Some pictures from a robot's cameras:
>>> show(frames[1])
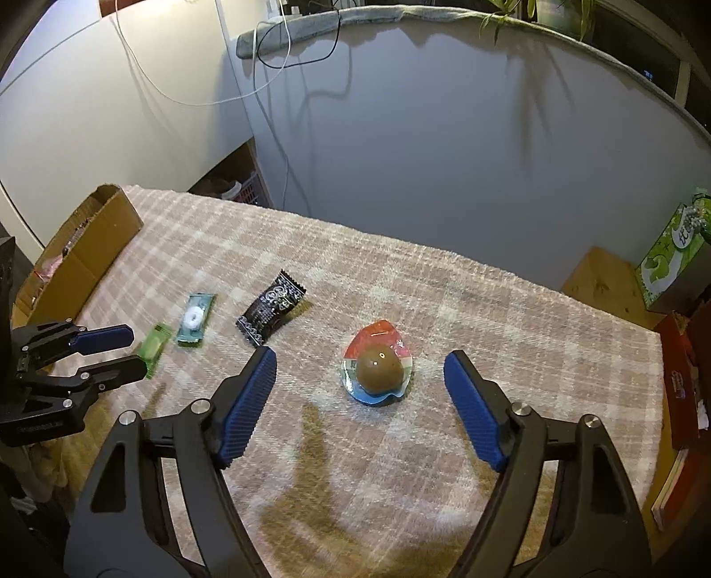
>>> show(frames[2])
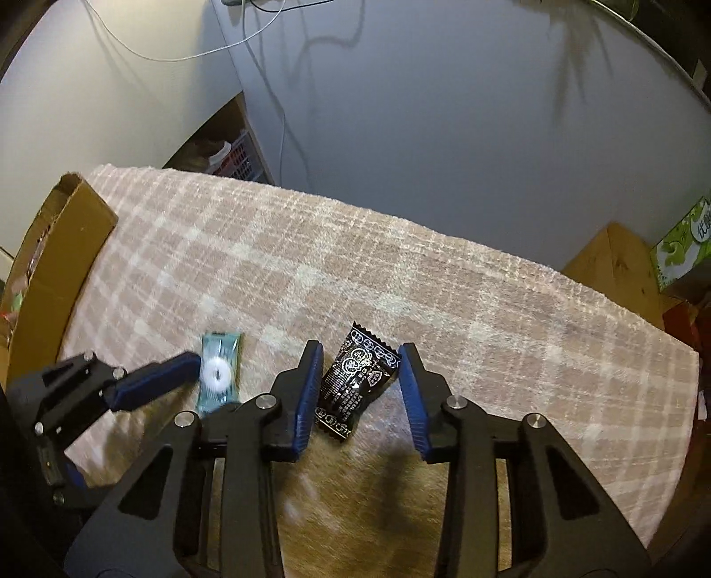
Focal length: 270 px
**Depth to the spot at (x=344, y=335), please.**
The camera is separated from the spot at (x=344, y=335) by 13.3 cm.

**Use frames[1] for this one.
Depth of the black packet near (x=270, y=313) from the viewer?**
The distance from the camera to the black packet near (x=270, y=313) is 17.0 cm.

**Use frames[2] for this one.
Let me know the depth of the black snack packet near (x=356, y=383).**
From the lens, the black snack packet near (x=356, y=383) is about 11.7 cm away.

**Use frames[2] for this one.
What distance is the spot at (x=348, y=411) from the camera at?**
The spot at (x=348, y=411) sits 11.4 cm from the camera.

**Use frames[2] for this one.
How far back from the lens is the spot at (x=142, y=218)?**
The scene depth at the spot at (x=142, y=218) is 18.7 cm.

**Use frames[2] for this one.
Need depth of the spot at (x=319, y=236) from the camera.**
The spot at (x=319, y=236) lies at roughly 15.9 cm from the camera.

